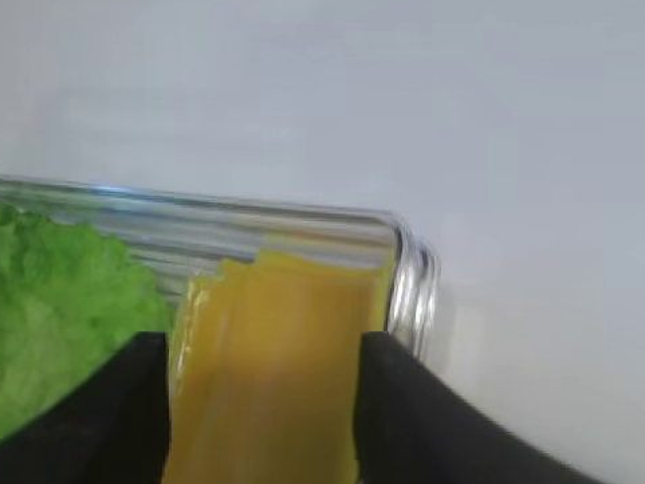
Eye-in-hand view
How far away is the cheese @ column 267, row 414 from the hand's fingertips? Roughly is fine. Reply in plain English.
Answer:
Distance from the claw tips to the cheese @ column 267, row 414 is estimated at 0.08 m.
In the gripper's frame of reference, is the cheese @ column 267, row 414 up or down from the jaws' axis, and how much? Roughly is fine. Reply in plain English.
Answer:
The gripper's vertical error to the cheese @ column 267, row 414, expressed in its own frame, is 0.05 m down.
